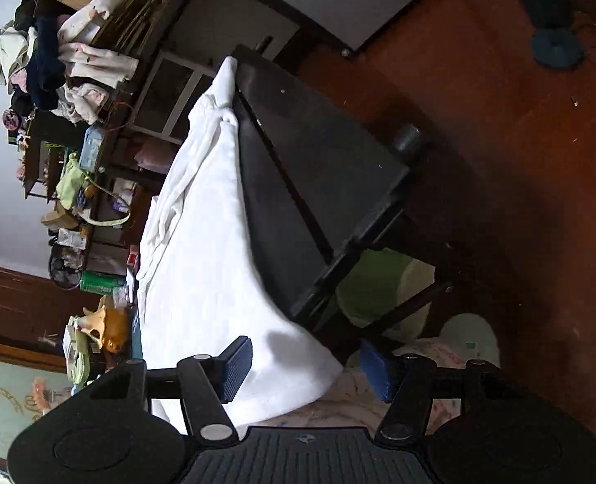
Input: I want to know how far the surface at <169, 96> is from the camera. Answer in cm. Number only.
Output: 127.1
Input: Along the viewing direction, how far away is the surface at <441, 480>? Answer in cm. Number only.
Output: 3.6
Input: Tell me how far into the scene the surface at <62, 201> sits, measured from the camera. Answer in cm. Number only.
Output: 127.7
Input: distance from camera to the surface at <554, 387>? Answer in cm. Number only.
Output: 36.5
Input: How much further from the lens than the surface at <386, 359> is the surface at <357, 136>? Answer in cm. Number only.
Output: 6.5
Input: Please estimate how far the surface at <441, 480> lies from the surface at <357, 136>. Answer in cm. Number only.
Output: 15.7
Input: Estimate the camera's range to the surface at <373, 100>. Answer in cm. Number only.
Output: 91.5
Input: How far would I have to move to get from the surface at <373, 100> to the surface at <62, 201> in a straight line? Answer in cm. Number only.
Output: 156.0
